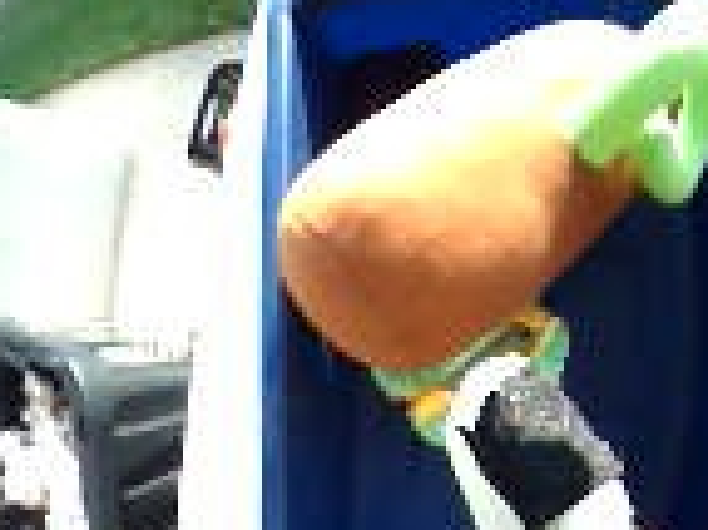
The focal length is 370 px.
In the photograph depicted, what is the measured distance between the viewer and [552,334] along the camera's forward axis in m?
0.15

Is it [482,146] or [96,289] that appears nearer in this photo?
[482,146]

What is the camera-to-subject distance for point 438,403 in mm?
149

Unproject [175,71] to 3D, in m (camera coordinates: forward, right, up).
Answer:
(1.357, -0.670, 0.810)

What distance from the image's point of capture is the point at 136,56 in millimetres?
1449

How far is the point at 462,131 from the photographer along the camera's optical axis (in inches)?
4.27

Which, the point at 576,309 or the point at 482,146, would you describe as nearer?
the point at 482,146

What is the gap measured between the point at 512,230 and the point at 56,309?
139.1 centimetres

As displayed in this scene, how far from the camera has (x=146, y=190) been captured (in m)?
1.31

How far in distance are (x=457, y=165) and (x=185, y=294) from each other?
126.1cm

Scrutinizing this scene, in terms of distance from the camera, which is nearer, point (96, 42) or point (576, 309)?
point (576, 309)

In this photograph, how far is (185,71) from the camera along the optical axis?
1340 millimetres

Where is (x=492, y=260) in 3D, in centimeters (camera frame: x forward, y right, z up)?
(10.8, 4.0, 0.2)

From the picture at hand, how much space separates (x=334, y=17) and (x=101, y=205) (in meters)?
1.36

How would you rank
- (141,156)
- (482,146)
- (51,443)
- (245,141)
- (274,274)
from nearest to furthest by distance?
(482,146) → (274,274) → (245,141) → (51,443) → (141,156)

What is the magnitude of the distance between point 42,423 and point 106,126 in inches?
58.97

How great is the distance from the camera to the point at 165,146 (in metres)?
1.31

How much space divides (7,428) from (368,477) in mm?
677

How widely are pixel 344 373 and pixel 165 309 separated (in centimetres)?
121.4

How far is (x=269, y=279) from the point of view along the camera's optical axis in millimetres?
147

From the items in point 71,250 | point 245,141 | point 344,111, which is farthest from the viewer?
point 71,250

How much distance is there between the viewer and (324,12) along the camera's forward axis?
0.18 meters

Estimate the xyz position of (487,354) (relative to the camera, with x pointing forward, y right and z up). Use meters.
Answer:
(0.154, 0.057, -0.035)
